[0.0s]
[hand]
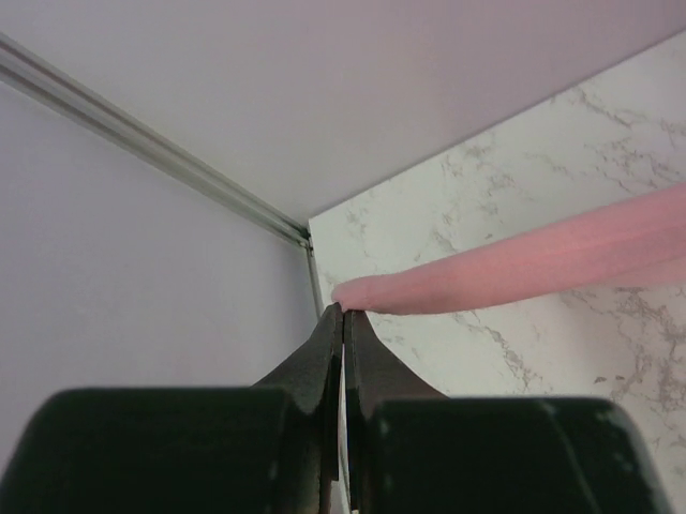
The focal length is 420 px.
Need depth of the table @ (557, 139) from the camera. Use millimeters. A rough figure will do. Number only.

598

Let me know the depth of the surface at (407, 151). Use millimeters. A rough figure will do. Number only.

678

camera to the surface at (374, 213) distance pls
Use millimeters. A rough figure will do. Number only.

717

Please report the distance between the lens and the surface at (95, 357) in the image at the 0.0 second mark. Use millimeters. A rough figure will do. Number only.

392

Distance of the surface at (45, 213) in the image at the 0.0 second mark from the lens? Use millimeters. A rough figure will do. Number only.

400

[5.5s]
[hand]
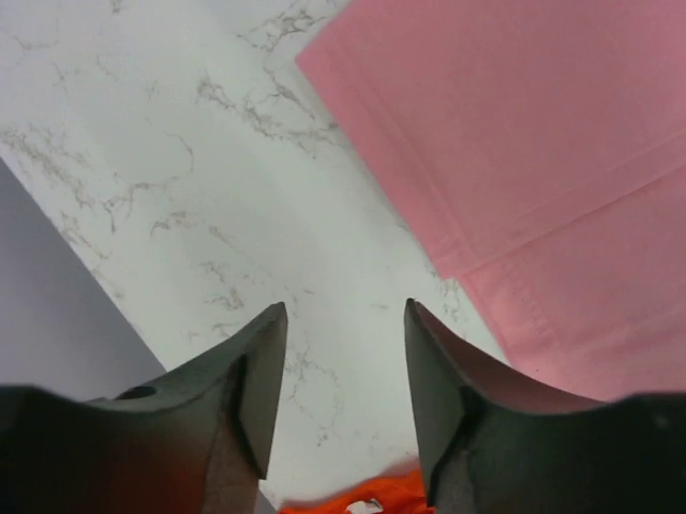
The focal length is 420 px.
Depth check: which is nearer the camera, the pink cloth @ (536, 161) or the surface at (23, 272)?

pink cloth @ (536, 161)

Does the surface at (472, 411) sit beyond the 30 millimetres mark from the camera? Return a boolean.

True

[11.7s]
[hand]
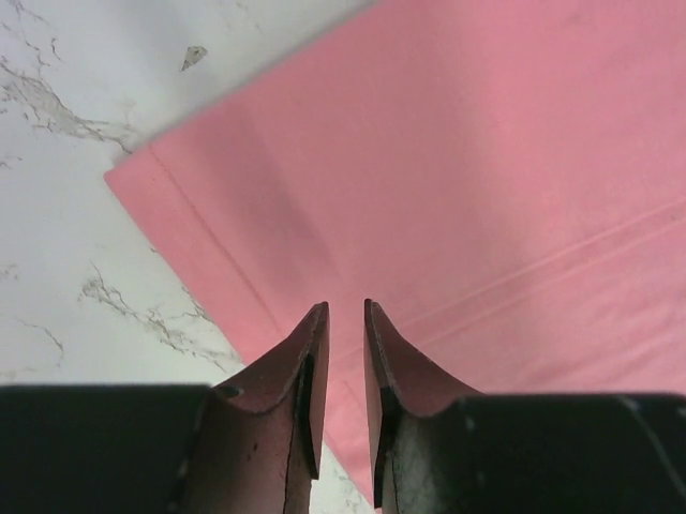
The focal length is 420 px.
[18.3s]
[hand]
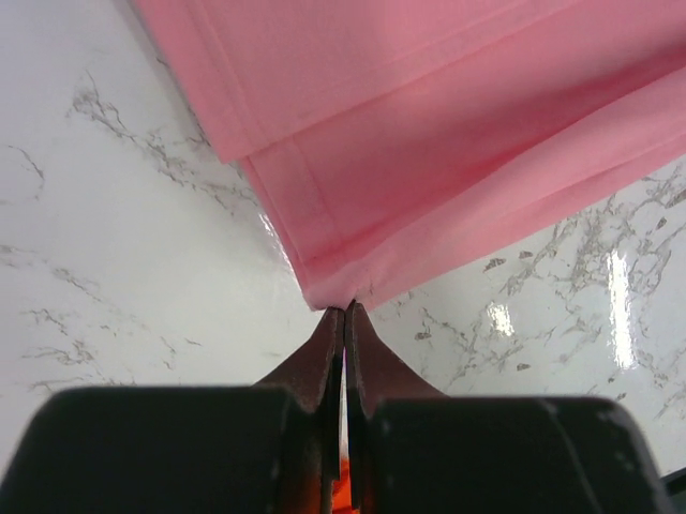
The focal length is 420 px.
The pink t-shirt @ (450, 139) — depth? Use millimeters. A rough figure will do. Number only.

212

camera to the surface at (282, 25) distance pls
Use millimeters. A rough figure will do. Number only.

177

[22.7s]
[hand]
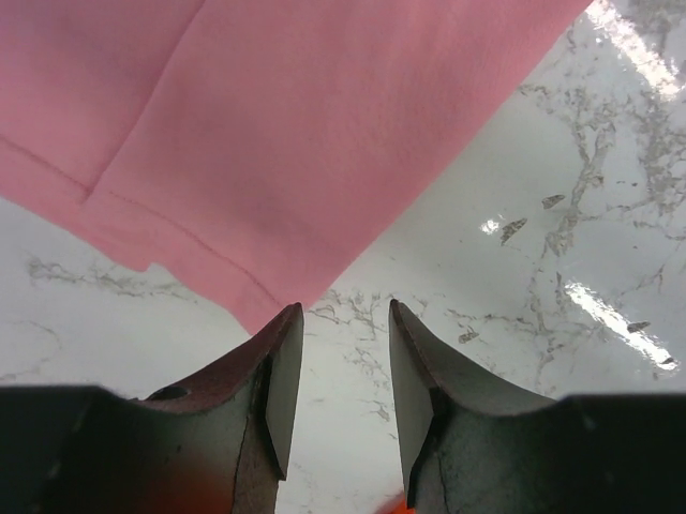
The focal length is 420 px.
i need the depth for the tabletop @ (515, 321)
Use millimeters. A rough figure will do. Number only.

210

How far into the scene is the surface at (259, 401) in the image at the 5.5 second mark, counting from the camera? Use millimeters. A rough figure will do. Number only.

101

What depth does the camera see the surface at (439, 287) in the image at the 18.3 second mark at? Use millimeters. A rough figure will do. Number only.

251

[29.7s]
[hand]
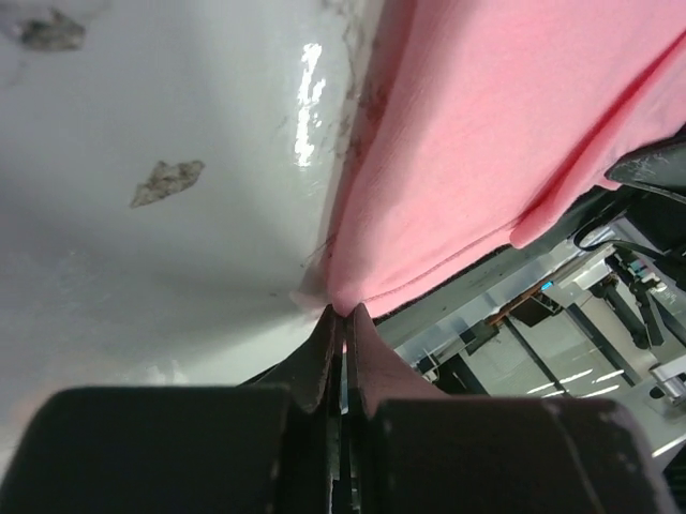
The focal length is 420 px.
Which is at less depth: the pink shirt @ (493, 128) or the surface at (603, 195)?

pink shirt @ (493, 128)

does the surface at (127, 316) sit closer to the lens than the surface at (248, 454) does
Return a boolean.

False

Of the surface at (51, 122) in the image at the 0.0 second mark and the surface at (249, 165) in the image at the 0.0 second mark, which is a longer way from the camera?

surface at (249, 165) in the image at the 0.0 second mark

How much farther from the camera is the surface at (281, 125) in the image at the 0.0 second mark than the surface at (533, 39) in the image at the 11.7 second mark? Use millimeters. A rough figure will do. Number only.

428

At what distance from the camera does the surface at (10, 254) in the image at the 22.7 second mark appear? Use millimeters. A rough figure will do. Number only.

196

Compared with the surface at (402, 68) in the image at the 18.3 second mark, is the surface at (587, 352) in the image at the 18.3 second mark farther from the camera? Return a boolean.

True

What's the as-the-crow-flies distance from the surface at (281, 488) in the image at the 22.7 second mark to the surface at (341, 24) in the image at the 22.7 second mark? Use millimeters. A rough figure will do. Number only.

144

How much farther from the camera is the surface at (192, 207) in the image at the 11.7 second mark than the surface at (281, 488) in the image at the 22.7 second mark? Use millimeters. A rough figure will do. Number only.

77

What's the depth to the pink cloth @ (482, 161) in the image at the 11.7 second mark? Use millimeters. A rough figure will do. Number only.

169

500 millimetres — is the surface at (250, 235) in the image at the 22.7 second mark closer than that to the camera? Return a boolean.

True

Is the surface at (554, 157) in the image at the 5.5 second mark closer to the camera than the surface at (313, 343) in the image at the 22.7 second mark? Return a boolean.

True

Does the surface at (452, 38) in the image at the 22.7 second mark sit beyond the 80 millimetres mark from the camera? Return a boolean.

True

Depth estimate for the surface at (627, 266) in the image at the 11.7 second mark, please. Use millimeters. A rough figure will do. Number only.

186

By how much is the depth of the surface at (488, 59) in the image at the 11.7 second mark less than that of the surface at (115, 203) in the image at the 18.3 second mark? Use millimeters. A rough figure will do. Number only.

41

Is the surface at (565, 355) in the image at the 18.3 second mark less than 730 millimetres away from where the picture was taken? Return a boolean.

True

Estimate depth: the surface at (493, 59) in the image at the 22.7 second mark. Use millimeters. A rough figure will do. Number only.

149

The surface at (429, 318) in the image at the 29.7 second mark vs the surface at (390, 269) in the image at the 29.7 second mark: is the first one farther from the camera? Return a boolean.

True

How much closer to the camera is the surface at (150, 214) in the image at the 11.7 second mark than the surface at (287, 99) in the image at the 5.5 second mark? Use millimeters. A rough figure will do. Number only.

40

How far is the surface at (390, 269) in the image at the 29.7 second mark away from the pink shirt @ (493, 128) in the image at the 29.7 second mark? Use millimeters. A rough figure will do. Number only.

57

